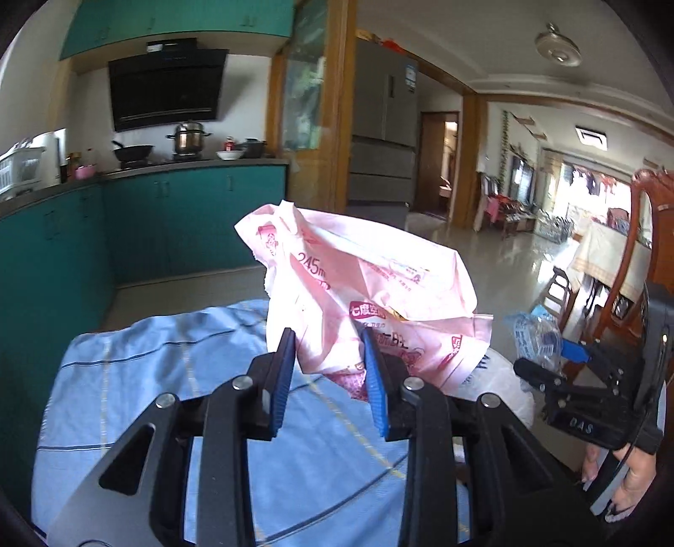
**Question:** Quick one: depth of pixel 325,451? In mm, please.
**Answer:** The camera is 238 mm from pixel 325,451.

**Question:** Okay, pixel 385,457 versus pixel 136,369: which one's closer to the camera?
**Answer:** Pixel 385,457 is closer to the camera.

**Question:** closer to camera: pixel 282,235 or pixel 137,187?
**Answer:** Going with pixel 282,235.

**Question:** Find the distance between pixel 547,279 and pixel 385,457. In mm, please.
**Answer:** Around 2980 mm.

